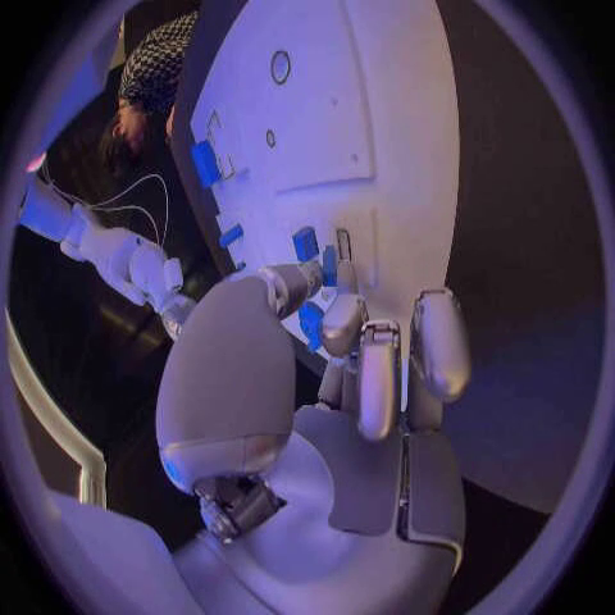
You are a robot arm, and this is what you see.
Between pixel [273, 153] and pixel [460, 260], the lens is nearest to pixel [460, 260].
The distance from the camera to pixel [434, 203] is 3 inches.
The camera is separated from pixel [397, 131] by 3 inches.
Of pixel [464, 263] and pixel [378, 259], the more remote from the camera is pixel [378, 259].
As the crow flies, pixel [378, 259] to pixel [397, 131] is 3 inches.
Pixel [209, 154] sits 8 inches from the camera.
